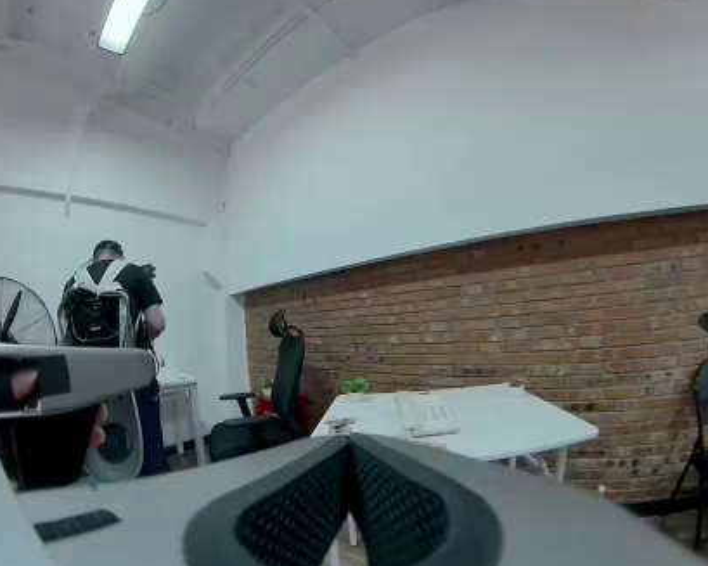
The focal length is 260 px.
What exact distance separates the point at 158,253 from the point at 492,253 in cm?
247.2

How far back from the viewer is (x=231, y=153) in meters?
2.61

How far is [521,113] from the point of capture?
1.02 m

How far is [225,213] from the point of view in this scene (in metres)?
2.50

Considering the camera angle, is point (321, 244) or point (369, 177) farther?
point (321, 244)

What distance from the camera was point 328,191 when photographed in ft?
5.53

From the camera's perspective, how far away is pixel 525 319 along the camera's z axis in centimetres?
108.4

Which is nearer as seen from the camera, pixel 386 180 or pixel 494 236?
pixel 494 236

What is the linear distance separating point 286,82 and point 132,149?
4.882 feet

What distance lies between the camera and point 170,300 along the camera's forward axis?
6.443ft

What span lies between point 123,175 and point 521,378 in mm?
3152

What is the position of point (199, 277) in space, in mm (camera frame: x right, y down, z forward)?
(-1424, -67, 2216)

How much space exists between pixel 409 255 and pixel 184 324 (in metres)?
1.94

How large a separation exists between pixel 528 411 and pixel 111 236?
9.119 ft

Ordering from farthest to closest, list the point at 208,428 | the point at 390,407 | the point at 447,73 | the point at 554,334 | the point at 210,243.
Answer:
the point at 210,243 → the point at 208,428 → the point at 447,73 → the point at 554,334 → the point at 390,407

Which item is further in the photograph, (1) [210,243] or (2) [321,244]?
(1) [210,243]

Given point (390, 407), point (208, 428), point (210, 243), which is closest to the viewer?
point (390, 407)

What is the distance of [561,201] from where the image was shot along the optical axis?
92.6 cm

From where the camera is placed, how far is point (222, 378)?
218.3 cm

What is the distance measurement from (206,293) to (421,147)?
2129mm

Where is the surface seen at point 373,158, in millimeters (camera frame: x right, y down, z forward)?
(115, -746, 1500)

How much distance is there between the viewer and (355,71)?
1.66 meters

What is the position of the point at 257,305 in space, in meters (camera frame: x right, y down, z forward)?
(-0.880, 0.197, 2.279)
